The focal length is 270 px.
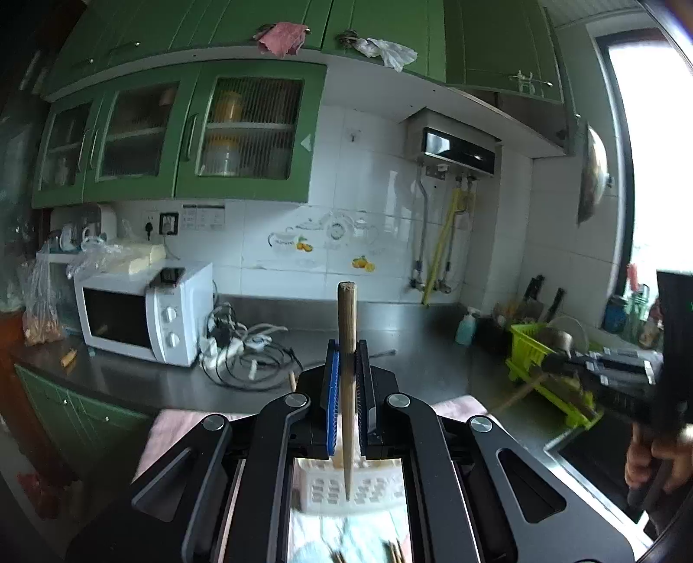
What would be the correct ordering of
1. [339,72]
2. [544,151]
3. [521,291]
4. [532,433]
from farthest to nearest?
[521,291], [544,151], [339,72], [532,433]

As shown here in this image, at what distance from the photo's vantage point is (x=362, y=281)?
3.550ft

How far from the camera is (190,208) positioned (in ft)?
2.776

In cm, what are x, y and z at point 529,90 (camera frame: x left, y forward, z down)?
(-47.2, 44.0, -49.4)

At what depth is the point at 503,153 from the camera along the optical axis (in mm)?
918

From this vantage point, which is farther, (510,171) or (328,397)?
(510,171)

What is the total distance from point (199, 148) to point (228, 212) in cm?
36.1

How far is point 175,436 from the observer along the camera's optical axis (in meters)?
0.375

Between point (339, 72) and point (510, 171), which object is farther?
point (510, 171)

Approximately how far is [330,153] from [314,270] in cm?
45.5

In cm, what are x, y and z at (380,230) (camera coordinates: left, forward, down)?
(-12.6, 104.7, -19.6)

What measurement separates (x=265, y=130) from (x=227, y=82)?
0.200m

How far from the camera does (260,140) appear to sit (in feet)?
2.168

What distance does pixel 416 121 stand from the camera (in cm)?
85.9

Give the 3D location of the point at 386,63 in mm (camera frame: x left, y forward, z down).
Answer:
(-89, 479, -520)

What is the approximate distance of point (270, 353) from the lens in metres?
0.811

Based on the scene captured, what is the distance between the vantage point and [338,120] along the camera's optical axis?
89.7cm

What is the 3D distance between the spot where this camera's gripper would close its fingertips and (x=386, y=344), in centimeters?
90.1

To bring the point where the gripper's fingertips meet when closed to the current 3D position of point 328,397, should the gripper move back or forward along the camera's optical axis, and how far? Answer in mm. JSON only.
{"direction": "back", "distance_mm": 50}

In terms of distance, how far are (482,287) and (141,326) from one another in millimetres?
1261

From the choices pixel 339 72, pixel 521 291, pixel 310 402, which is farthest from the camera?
pixel 521 291

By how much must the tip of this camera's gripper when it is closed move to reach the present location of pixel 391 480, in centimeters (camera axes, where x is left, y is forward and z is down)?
(-5.7, 15.2, 23.5)

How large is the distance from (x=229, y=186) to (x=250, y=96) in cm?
28.4

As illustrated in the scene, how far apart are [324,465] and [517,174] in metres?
1.258

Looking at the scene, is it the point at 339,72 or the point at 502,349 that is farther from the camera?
the point at 502,349

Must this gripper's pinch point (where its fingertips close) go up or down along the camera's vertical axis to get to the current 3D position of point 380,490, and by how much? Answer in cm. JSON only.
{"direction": "down", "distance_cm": 25.9}

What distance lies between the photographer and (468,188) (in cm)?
101.2
